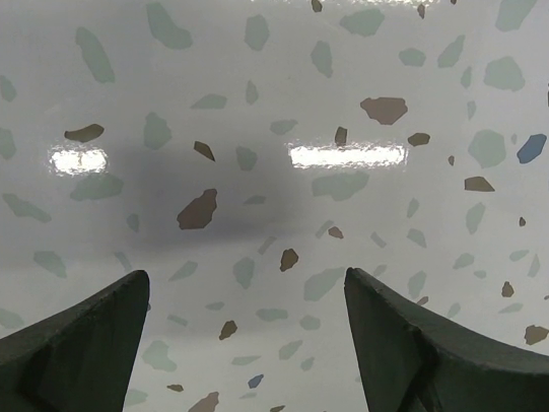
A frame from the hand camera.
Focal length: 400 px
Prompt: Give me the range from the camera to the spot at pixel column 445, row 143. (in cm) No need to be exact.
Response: About 18 cm.

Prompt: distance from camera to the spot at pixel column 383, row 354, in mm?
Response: Around 103 mm.

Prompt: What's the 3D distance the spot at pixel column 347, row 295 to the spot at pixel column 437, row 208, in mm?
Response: Around 77 mm.

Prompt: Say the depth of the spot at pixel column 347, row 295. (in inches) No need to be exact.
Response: 6 in, roughly.

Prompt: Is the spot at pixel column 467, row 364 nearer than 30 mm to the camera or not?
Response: No

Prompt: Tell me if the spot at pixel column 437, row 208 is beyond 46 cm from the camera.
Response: No

